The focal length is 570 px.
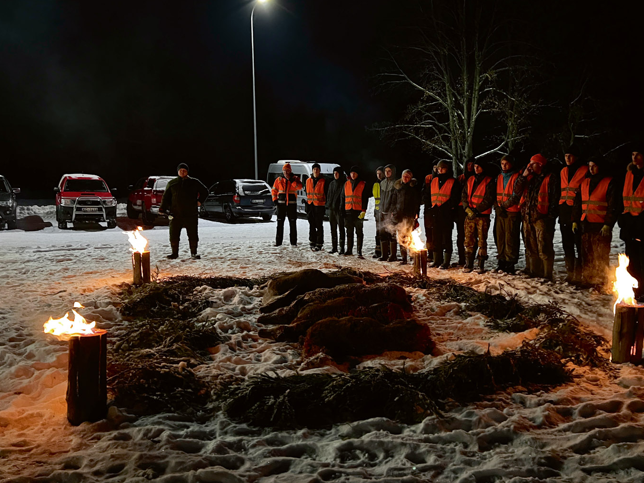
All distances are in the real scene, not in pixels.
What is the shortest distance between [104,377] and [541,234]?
271 inches

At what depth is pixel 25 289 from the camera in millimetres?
8283

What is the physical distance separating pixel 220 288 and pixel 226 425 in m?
4.54

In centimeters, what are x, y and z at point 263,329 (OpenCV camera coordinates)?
(-63, 95, 623)

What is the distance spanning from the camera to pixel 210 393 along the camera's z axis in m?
4.47

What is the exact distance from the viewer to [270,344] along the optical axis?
5.79 metres

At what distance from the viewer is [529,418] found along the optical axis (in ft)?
13.0

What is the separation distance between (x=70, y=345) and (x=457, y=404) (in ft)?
9.01

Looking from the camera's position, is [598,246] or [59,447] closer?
[59,447]

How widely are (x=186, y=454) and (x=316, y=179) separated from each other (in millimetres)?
10199

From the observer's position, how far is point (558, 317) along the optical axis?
20.6 ft

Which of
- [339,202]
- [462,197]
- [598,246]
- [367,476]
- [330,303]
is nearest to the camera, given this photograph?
[367,476]

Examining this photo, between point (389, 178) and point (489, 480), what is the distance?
863cm

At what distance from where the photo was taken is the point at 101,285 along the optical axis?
8.74 m

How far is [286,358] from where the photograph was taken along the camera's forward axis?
17.5 feet

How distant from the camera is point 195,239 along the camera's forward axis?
1169cm

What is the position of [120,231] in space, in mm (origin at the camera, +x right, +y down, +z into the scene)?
(-6395, -331, 18444)

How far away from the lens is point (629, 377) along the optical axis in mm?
4619

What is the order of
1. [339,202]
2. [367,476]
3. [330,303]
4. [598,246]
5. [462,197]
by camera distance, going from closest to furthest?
[367,476]
[330,303]
[598,246]
[462,197]
[339,202]

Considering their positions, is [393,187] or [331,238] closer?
[393,187]

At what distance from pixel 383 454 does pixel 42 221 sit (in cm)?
2083

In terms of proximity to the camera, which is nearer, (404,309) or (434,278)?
(404,309)

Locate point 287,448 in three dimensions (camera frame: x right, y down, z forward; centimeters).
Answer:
(-21, 128, 358)
